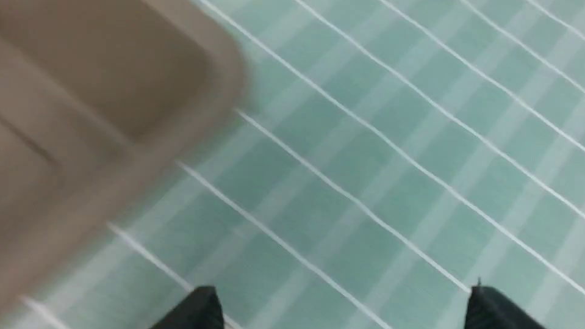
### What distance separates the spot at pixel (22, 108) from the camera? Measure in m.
0.308m.

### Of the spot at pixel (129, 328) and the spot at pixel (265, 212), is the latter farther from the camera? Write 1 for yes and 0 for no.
1

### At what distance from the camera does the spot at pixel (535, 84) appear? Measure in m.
0.410m.

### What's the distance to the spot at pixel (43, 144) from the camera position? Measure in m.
0.299m.

